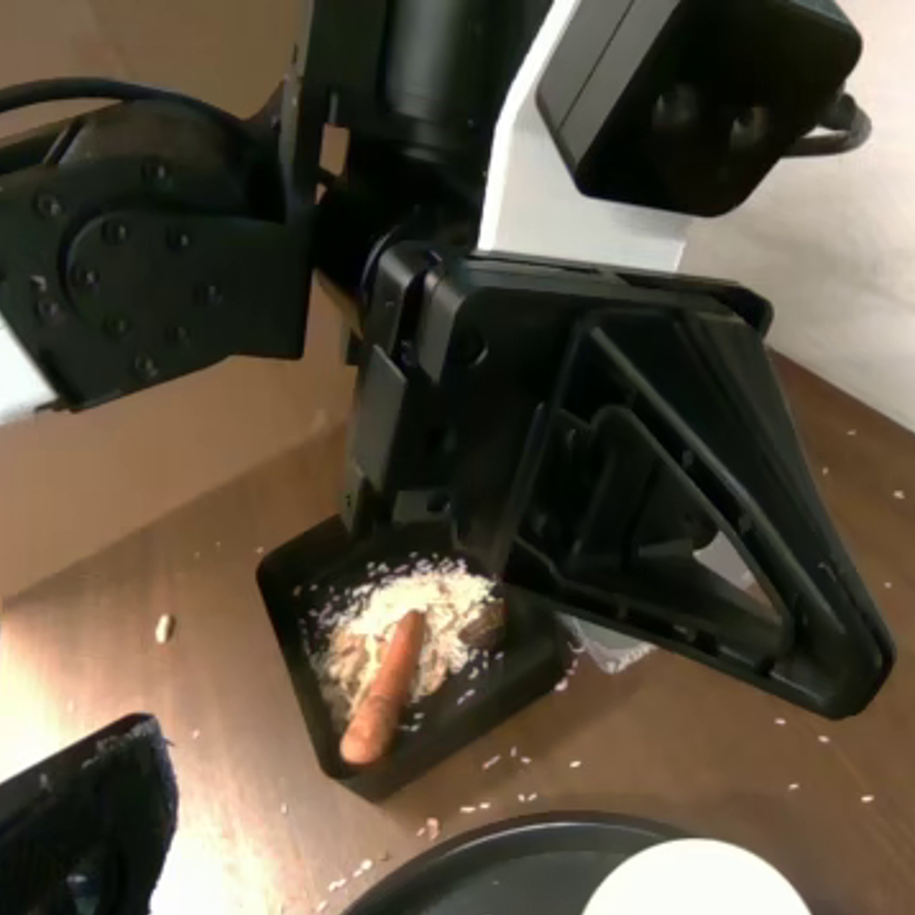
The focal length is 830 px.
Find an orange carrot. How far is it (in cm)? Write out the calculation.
Position in the image: (392, 688)
Edge pixels: (353, 768), (423, 618)
Apparent size = sqrt((423 - 353)**2 + (768 - 618)**2) = 166 px
Real size ~ 12.6 cm
Depth = focal length * real size / apparent size = 830 * 12.6 / 166 = 63.0 cm
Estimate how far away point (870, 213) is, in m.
0.599
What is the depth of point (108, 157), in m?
0.204
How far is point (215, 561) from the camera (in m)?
0.816
